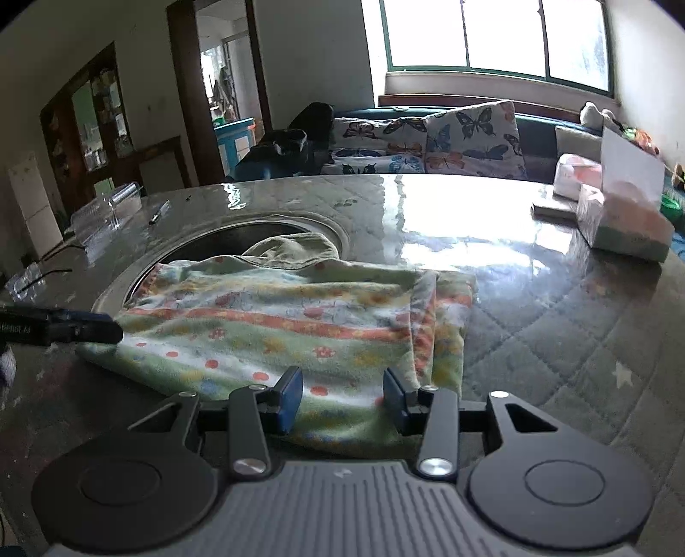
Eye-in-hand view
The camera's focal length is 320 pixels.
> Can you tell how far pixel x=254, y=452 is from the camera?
6.1 centimetres
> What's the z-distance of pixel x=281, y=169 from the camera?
154.6 centimetres
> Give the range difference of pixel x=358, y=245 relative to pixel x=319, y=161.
-145.2 centimetres
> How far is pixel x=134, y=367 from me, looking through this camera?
19.1 centimetres
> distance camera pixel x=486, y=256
29.1 centimetres
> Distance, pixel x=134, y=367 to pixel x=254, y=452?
18.6 centimetres
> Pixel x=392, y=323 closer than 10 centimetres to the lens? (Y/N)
N
